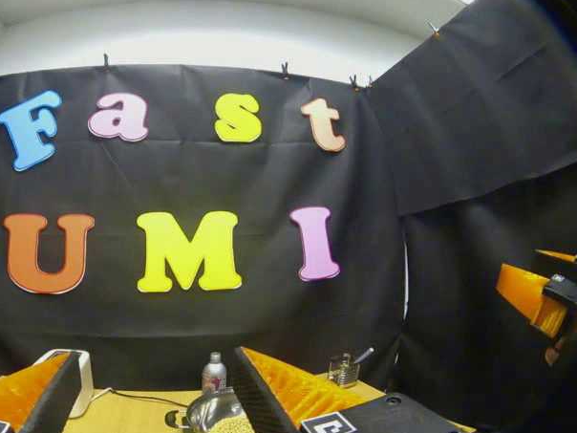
Q: How far off is the spot at <323, 95> from whoever took this picture?
A: Around 139.6 cm
Q: I'd like the distance from the camera to the spot at <74, 294>.
A: Around 72.9 cm
Q: For this image, determine the depth of the spot at <287, 239>.
A: Around 110.1 cm
Q: How much distance lies between the spot at <284, 188> and the spot at <172, 291>, point to point?
A: Around 58.4 cm
Q: Is the spot at <50, 178> nearer the camera than the spot at <284, 188>, or is it the reverse?
A: The spot at <50, 178>
